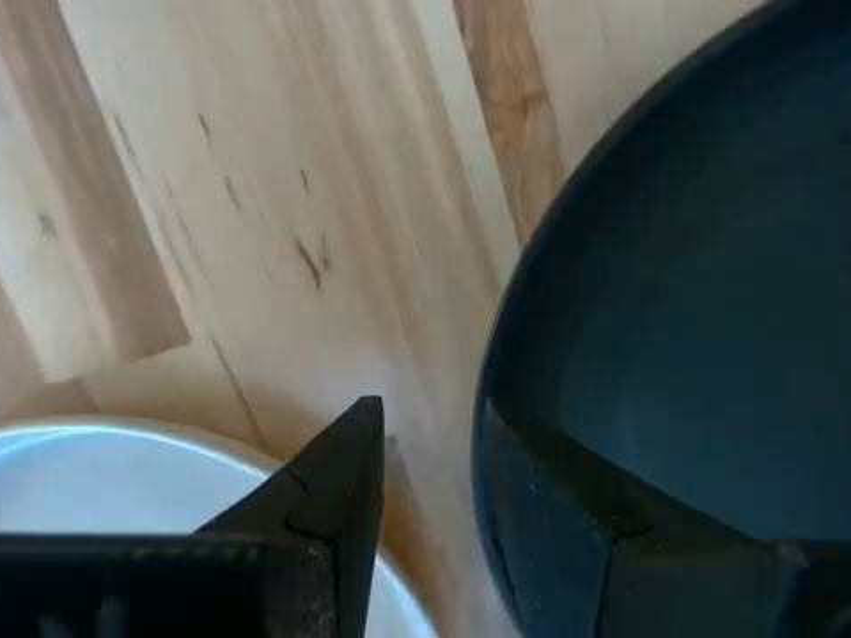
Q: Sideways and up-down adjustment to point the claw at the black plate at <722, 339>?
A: Right 7.0 centimetres, up 0.5 centimetres.
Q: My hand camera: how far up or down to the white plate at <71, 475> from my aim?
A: Down 3.9 centimetres.
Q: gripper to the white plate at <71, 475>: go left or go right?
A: Left.
